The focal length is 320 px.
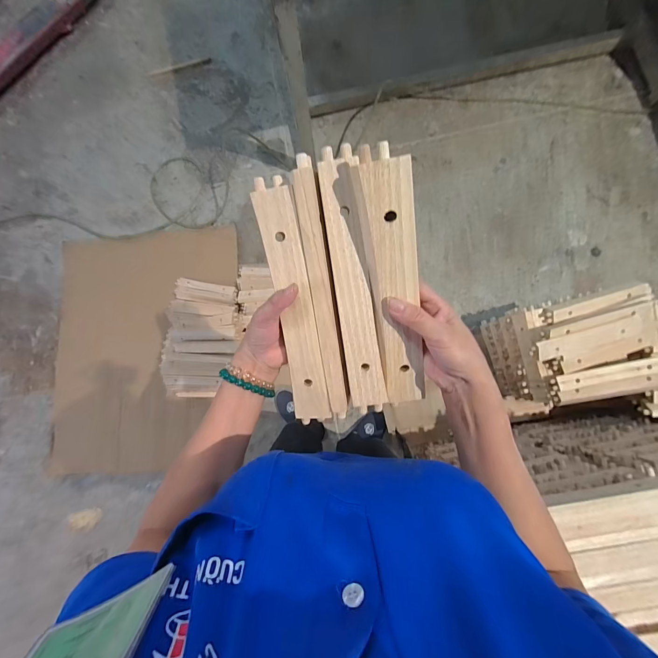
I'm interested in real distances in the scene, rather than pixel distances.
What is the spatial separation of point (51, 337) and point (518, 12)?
245.9 centimetres

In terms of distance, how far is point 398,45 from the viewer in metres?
1.37

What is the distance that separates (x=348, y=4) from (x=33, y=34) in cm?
153.8

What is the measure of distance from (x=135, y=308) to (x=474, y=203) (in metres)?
1.46

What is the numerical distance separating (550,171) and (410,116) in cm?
60.0

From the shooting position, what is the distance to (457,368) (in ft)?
1.01

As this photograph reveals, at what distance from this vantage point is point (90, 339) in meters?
1.35

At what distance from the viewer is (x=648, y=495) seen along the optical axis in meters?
0.49

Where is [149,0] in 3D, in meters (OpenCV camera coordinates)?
(-0.877, -1.601, 1.573)

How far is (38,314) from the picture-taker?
1389 millimetres

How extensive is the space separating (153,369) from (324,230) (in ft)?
4.11

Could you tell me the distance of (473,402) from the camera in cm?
31.6

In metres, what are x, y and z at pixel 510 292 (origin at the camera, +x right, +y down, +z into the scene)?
(0.689, -0.139, 1.223)

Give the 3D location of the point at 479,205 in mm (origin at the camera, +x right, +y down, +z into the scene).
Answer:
(596, -490, 1282)

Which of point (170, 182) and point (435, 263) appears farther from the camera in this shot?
point (170, 182)

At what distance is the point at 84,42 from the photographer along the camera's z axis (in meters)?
1.54

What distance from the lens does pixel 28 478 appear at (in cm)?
123.1

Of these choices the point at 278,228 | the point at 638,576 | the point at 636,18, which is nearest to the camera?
the point at 278,228

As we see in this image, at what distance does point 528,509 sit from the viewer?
0.30 m

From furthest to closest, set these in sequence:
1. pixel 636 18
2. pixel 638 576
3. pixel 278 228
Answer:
pixel 636 18 → pixel 638 576 → pixel 278 228

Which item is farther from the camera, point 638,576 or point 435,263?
point 435,263

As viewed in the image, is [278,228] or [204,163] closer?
[278,228]

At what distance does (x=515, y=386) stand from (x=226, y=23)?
1.98m
